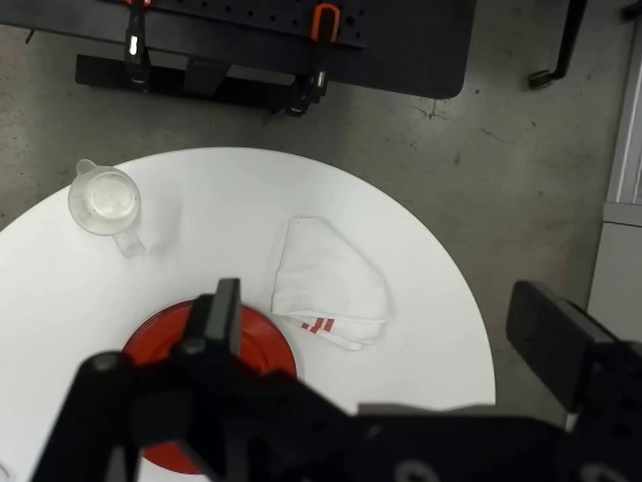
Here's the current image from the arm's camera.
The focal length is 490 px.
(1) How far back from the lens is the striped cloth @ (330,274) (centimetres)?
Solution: 74.9 cm
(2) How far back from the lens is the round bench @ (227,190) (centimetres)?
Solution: 68.9 cm
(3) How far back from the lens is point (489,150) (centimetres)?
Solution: 171.9 cm
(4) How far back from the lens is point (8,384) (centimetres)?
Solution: 64.0 cm
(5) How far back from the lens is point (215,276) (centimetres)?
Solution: 70.0 cm
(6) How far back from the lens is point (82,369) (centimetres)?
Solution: 10.1 cm
